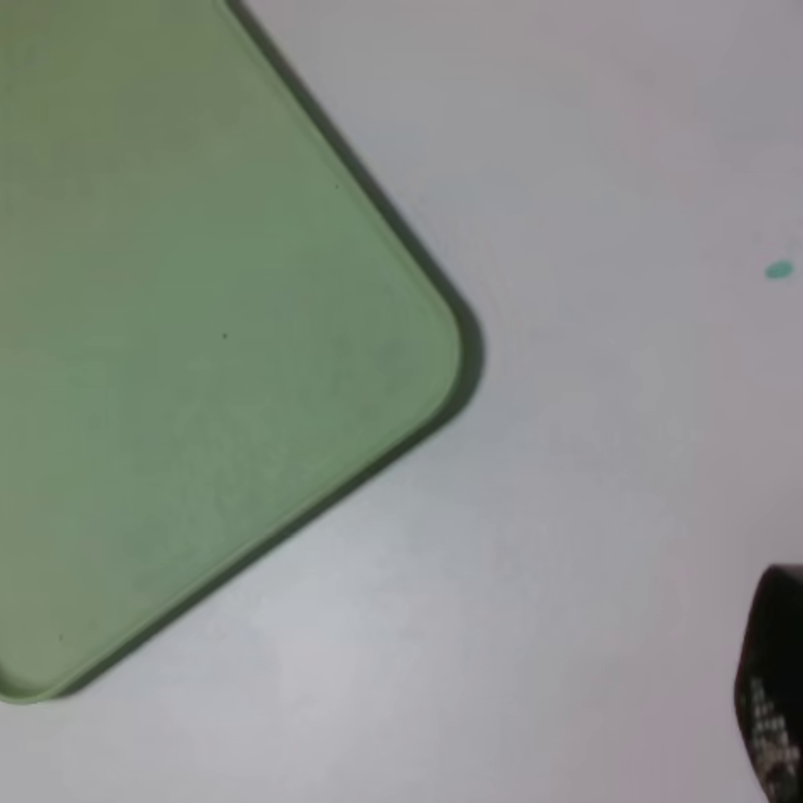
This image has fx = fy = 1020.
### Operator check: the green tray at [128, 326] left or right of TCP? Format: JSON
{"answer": "left"}

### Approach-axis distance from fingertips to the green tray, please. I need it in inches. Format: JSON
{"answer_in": 13.4}

